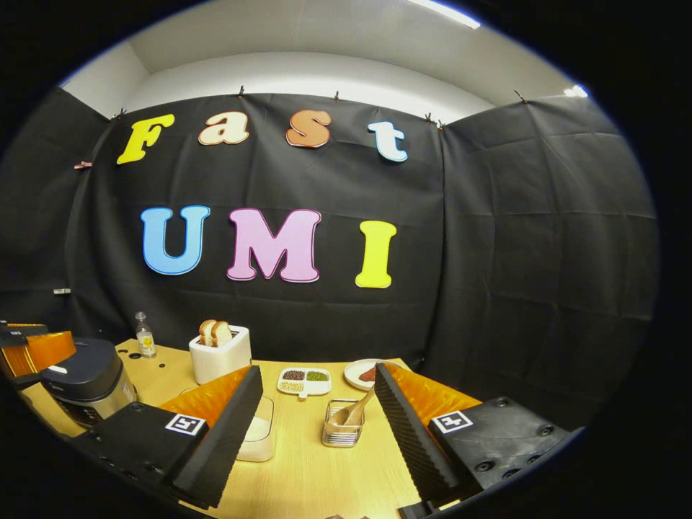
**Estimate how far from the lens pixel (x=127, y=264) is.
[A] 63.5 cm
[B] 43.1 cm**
[A] 63.5 cm

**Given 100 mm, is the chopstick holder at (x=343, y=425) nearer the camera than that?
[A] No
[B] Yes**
[A] No

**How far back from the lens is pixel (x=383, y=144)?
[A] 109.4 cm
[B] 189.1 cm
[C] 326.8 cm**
[A] 109.4 cm

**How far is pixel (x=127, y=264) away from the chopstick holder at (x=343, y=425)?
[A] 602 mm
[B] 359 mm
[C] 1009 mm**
[C] 1009 mm

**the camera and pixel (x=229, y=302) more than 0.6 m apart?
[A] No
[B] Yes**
[B] Yes

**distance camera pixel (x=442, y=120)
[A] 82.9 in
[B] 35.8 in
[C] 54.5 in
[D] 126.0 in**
[C] 54.5 in

